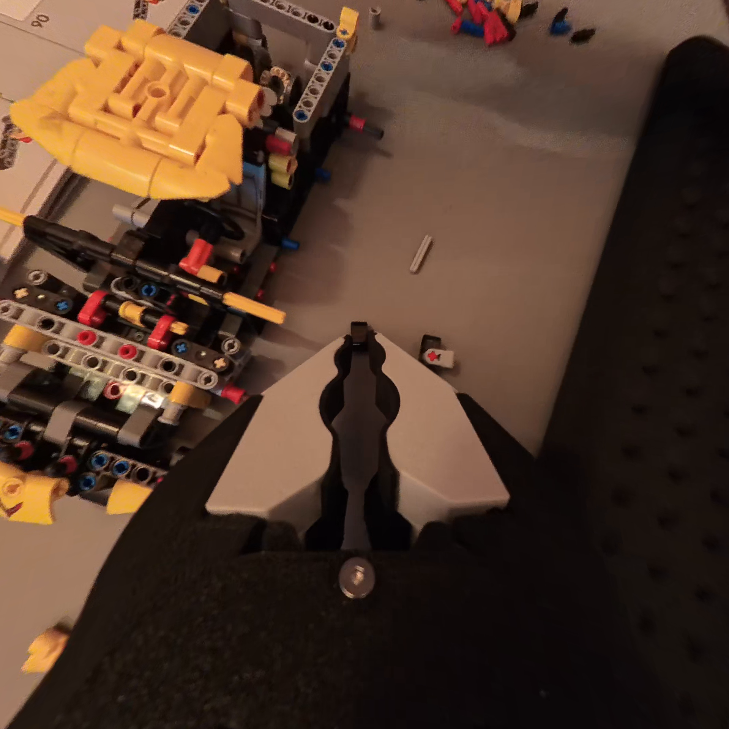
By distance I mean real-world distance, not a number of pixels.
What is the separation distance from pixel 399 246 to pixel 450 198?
47 mm

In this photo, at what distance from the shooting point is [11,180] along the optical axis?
148 millimetres

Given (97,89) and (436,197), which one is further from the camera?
(436,197)

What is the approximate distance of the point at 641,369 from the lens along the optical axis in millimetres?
151

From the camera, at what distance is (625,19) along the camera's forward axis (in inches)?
9.32

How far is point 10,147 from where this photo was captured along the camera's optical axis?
152 millimetres

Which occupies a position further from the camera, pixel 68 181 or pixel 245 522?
pixel 68 181

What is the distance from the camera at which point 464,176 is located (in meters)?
0.189

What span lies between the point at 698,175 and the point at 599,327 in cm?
12.2

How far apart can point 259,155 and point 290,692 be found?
15.2cm

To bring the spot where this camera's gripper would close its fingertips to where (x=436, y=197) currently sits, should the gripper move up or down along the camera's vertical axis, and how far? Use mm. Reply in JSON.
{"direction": "up", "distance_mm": 86}

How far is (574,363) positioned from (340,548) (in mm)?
149

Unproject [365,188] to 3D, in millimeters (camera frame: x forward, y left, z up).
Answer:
(179, -1, 103)

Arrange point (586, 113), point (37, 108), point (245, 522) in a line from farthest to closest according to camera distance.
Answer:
point (586, 113) > point (37, 108) > point (245, 522)

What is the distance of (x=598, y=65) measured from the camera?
222 mm

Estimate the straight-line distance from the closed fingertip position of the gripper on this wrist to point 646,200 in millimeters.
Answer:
187

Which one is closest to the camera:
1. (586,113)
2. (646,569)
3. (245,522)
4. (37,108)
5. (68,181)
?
(245,522)

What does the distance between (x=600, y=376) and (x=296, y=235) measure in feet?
0.567

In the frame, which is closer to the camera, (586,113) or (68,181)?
(68,181)

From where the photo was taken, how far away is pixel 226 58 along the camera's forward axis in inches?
4.22

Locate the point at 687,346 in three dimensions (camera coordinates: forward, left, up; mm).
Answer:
(156, -165, 9)

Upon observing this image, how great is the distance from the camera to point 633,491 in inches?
5.37

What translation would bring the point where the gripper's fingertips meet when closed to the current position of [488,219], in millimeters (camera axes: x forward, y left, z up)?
(31, -74, 73)

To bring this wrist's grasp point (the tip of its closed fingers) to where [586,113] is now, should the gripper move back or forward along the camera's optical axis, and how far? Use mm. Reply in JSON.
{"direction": "forward", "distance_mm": 58}

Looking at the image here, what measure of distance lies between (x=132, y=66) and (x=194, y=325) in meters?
0.089

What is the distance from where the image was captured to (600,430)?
14.3 cm

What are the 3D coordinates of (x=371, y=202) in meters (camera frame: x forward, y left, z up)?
(0.177, -0.004, 0.094)
